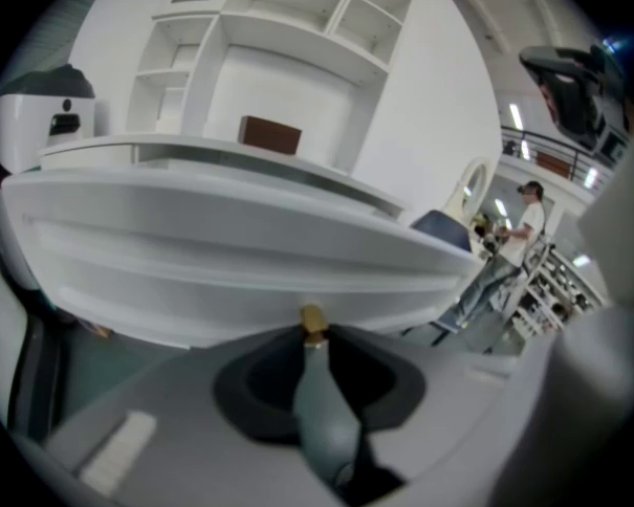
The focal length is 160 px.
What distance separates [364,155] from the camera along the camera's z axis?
781 mm

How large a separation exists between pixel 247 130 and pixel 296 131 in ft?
0.543

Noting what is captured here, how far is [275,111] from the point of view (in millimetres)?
562

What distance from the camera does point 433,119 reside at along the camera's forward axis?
717 millimetres

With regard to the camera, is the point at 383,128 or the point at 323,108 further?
the point at 383,128

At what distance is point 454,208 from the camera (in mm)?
1204

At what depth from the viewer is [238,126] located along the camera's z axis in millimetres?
556

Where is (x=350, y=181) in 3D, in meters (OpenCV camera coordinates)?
(0.063, -0.134, 0.275)

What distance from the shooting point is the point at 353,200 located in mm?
375

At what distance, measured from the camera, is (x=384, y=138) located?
744 millimetres

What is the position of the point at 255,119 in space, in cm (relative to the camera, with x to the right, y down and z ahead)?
(-18.4, -40.0, 36.5)

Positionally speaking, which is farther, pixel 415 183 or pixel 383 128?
pixel 415 183

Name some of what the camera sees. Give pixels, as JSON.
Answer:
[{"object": "small brass knob", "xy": [311, 318]}]

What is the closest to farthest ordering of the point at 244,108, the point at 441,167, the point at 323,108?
the point at 244,108 < the point at 323,108 < the point at 441,167

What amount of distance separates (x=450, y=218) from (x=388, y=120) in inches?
26.17

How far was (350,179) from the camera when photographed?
10.76 inches

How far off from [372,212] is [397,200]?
86mm

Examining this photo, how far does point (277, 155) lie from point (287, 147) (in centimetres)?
33.7
